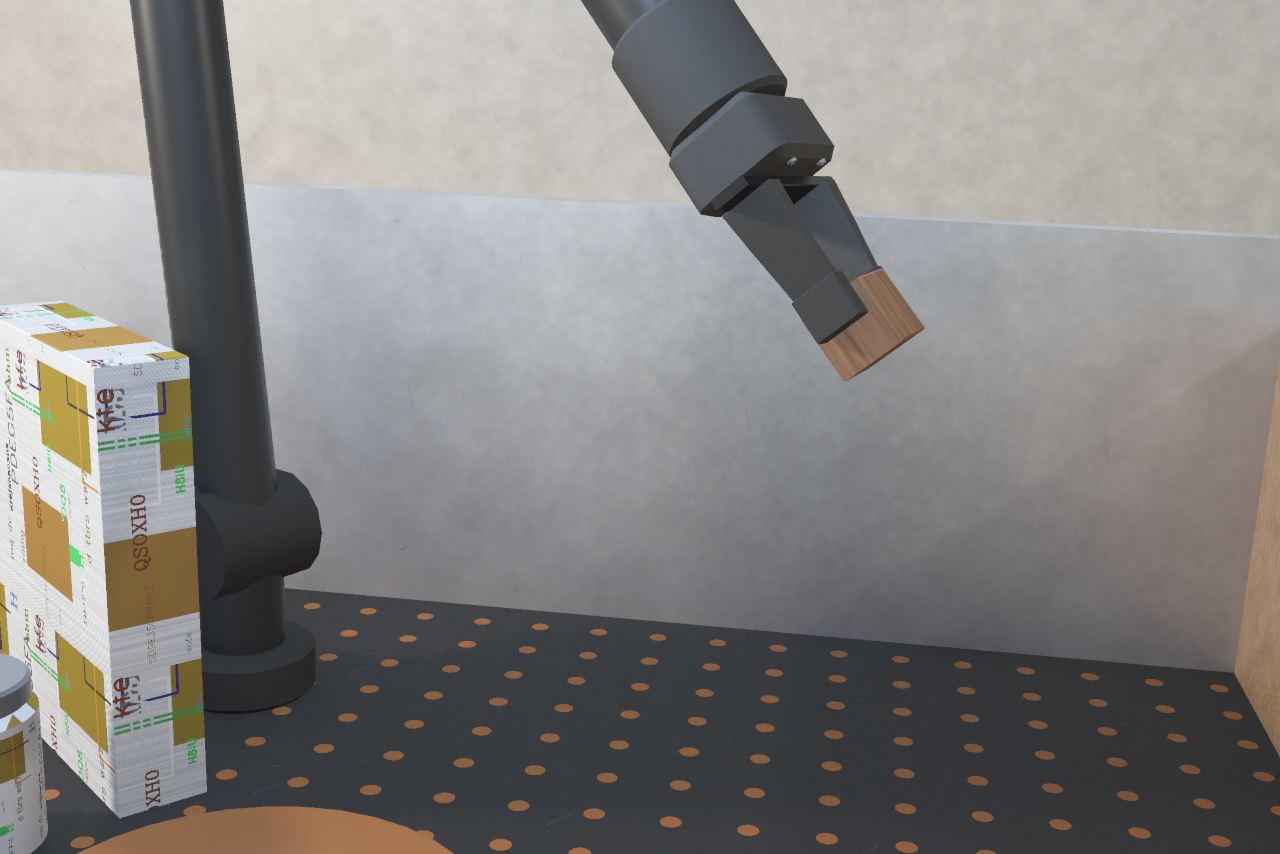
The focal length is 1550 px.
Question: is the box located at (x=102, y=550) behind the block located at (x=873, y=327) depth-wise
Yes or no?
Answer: yes

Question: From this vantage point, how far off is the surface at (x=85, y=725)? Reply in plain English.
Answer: The surface at (x=85, y=725) appears at a camera distance of 92.7 cm.

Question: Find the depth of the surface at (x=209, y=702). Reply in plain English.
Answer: The distance from the camera to the surface at (x=209, y=702) is 103.7 cm.

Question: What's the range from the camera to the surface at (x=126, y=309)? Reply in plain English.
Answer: Measured from the camera, the surface at (x=126, y=309) is 122.8 cm away.

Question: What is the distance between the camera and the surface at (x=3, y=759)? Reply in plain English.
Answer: The distance from the camera to the surface at (x=3, y=759) is 82.7 cm.

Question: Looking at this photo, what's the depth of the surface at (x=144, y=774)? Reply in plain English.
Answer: The estimated depth of the surface at (x=144, y=774) from the camera is 90.8 cm.

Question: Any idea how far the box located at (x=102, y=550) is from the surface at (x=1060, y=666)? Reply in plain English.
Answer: distance from the box located at (x=102, y=550) to the surface at (x=1060, y=666) is roughly 69.7 cm

